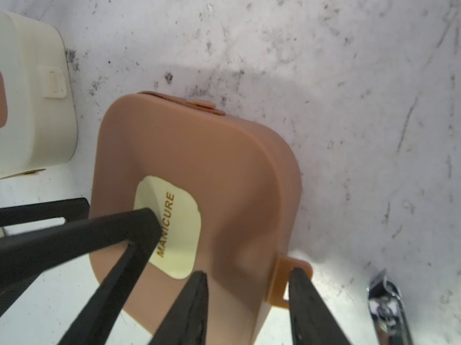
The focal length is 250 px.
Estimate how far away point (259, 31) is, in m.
0.118
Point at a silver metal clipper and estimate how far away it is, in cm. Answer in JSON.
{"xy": [388, 308], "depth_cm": 9.2}
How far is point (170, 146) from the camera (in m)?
0.110
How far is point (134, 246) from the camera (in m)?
0.105
